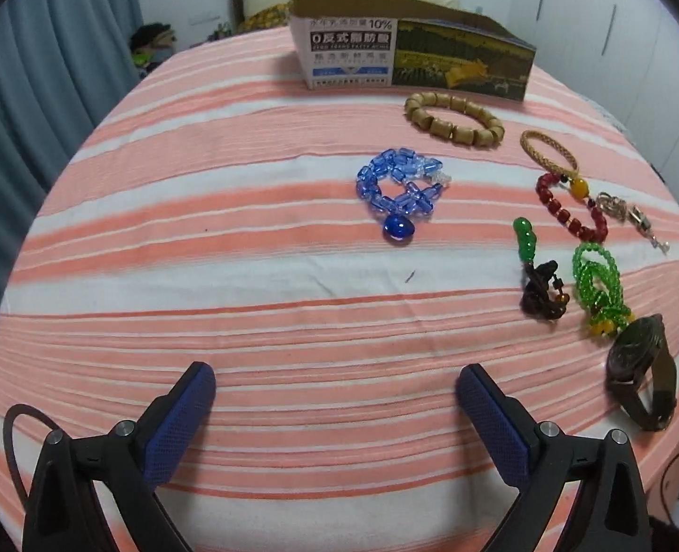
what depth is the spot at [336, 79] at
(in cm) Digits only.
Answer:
24.3
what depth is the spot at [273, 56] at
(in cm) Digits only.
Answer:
32.6
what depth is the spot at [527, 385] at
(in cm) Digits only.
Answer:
10.4
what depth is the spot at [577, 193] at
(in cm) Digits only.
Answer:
17.1
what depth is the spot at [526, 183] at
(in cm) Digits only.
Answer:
17.7
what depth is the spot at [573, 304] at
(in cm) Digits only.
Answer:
12.4
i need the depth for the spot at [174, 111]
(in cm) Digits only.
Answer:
24.1
